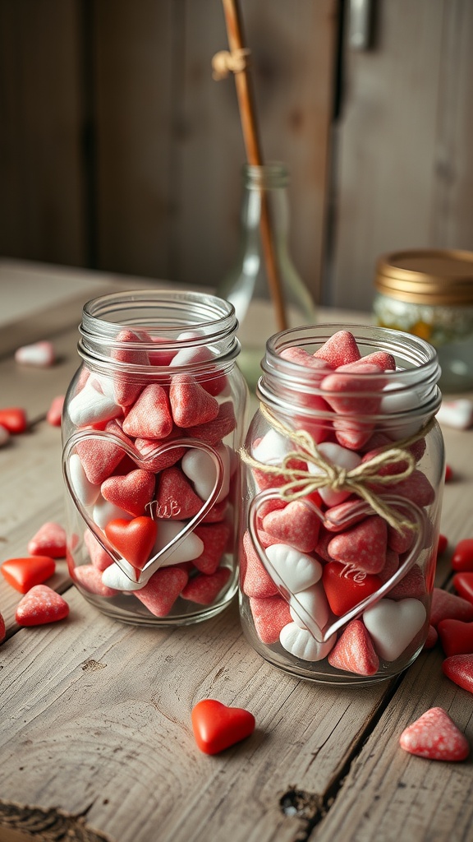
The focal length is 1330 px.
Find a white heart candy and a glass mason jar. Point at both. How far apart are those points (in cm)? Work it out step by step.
White heart candy: at (394, 625), depth: about 51.8 cm
Glass mason jar: at (341, 501), depth: about 50.4 cm
Offset in the image plane: about 5.3 cm
Depth offset = 51.8 - 50.4 = 1.4 cm
Straight-line distance = sqrt(offset in the image plane^2 + depth offset^2) = sqrt(5.3^2 + 1.4^2) = 5.5 cm
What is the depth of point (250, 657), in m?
0.555
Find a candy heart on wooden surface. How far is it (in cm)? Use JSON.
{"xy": [435, 737], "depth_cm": 50.0}
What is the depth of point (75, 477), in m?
0.558
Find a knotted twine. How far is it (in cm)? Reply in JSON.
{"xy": [339, 474], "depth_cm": 49.4}
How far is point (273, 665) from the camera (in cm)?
54.8
